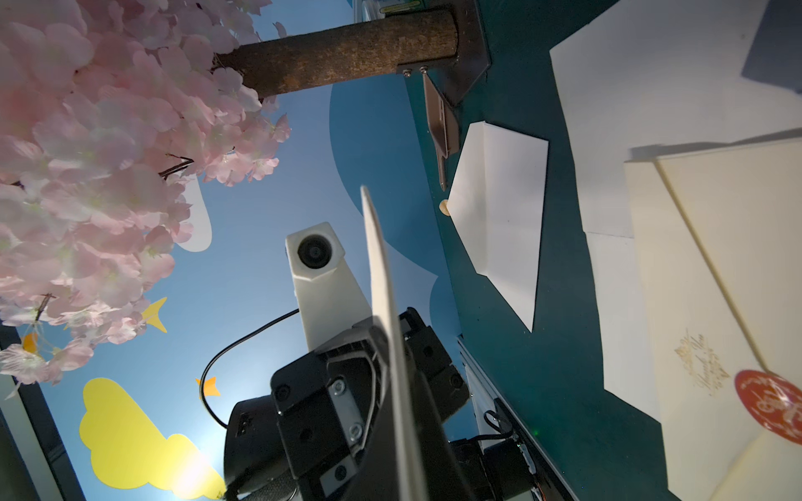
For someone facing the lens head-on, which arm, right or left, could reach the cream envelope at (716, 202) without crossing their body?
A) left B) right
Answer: A)
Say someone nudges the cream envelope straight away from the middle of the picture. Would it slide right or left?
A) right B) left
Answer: A)
